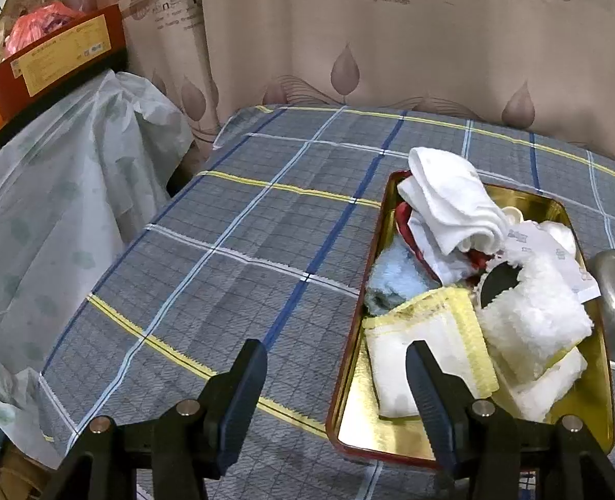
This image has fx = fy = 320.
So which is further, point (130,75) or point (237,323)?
point (130,75)

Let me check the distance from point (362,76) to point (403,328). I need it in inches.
17.3in

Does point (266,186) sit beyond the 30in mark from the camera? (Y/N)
N

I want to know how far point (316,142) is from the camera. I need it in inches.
16.9in

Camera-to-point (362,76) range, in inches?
18.2in

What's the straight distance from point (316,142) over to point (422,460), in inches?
15.8in

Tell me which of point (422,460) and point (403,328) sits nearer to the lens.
point (422,460)

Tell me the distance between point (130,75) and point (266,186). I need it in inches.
23.4in

